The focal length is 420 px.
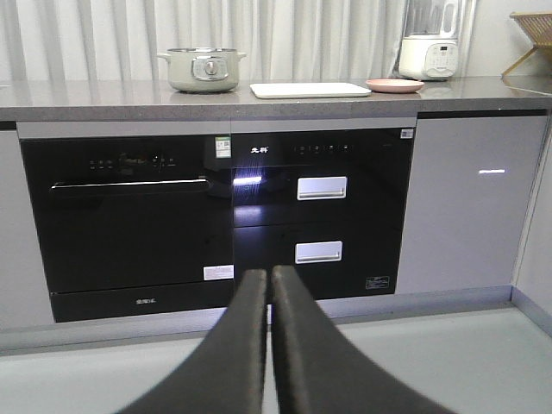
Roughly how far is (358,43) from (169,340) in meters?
1.420

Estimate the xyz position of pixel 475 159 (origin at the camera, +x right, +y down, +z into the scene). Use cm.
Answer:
(68.9, -9.9, 141.5)

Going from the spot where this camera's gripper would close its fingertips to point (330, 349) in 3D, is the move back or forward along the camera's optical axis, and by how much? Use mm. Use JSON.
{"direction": "back", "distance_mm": 44}

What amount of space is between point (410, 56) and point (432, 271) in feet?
2.837

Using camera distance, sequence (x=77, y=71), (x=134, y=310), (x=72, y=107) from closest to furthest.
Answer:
1. (x=72, y=107)
2. (x=134, y=310)
3. (x=77, y=71)

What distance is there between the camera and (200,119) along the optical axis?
4.067 ft

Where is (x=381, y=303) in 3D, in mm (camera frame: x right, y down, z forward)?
(426, 419, 1581)

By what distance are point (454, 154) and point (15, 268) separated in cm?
141.5

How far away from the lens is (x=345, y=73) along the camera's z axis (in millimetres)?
1879

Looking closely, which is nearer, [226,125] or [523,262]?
[226,125]

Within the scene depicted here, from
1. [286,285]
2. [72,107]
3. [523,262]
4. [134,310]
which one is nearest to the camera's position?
[286,285]

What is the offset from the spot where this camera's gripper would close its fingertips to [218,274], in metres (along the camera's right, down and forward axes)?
(-0.158, 0.256, 1.310)

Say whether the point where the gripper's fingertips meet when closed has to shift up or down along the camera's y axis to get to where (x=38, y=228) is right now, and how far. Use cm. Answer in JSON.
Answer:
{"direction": "down", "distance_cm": 8.6}

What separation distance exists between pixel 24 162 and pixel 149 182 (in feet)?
1.107

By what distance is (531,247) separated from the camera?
1.522m

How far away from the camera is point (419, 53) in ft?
5.628

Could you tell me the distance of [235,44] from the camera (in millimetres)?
1790

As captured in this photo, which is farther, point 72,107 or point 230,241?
point 230,241

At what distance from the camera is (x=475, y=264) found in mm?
1574

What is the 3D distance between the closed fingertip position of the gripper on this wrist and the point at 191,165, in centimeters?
119.0

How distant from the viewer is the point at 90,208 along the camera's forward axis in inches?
49.95

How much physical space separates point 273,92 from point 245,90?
0.508 ft

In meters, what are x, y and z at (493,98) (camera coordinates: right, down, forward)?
(0.709, -0.283, 1.342)

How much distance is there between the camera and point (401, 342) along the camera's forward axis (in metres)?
1.479

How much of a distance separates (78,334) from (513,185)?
1549 millimetres

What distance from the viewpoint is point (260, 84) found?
159.9cm

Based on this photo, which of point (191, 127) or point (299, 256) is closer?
point (191, 127)
